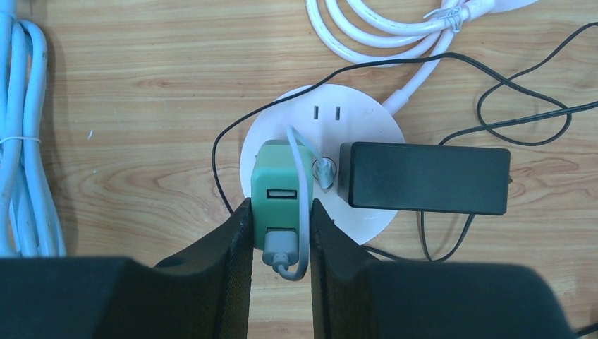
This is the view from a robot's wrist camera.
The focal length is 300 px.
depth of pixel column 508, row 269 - 34 millimeters.
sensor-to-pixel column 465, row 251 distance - 200 millimeters.
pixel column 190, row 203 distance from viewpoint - 200 millimeters.
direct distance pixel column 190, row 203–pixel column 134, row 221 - 40 millimeters.
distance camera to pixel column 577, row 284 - 201 millimeters.
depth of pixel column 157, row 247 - 202 millimeters.
